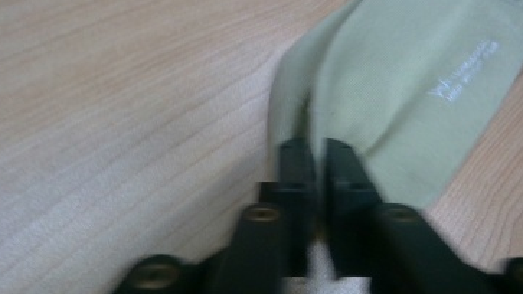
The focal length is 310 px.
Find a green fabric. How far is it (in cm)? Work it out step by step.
Location: (395, 78)
Edges: (333, 15), (481, 132)
Span in pixels = sqrt((481 - 333)^2 + (132 - 15)^2) = 189 px
Actual span ≈ 8.0 cm
Distance = focal length * actual span / span in pixels = 310 * 8.0 / 189 = 13.1 cm
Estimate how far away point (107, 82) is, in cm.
11.4
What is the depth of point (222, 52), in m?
0.128
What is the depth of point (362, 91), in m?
0.115
